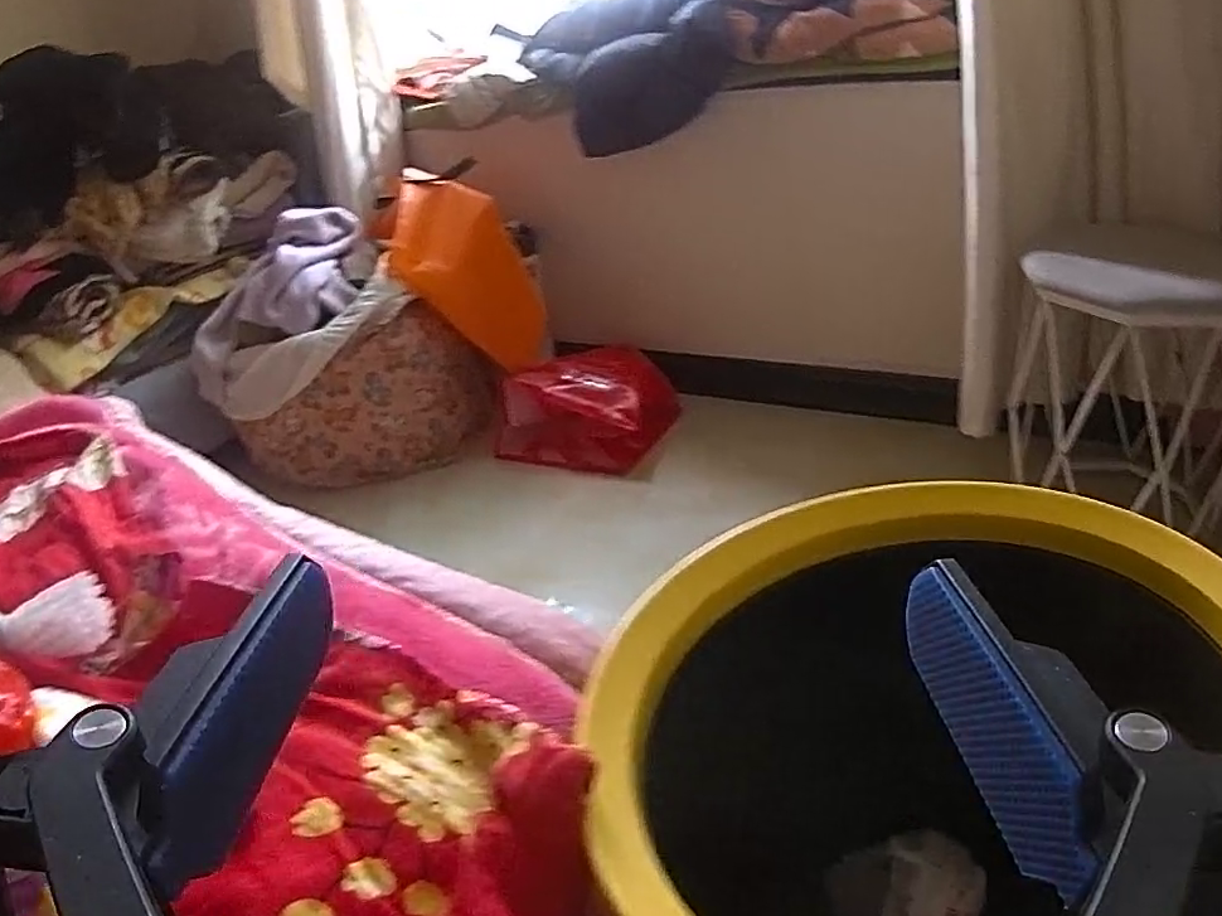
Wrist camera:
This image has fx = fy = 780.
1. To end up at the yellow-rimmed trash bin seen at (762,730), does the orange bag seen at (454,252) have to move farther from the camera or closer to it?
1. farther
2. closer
2.
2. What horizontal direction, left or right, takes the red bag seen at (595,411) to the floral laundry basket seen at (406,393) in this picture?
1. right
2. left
2.
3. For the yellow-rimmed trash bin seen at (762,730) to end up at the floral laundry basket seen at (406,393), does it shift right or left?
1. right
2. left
2.
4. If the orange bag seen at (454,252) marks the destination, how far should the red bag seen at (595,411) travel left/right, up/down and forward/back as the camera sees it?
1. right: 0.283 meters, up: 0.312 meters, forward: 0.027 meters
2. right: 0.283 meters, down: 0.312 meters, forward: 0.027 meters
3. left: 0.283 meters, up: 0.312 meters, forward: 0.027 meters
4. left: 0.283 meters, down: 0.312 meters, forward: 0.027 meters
3.
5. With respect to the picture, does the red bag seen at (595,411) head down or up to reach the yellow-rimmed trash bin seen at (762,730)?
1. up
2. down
2.
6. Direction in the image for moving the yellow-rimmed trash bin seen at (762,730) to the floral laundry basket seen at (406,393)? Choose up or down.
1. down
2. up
2.
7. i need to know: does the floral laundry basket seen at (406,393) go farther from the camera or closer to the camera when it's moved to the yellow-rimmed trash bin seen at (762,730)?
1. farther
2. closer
2.
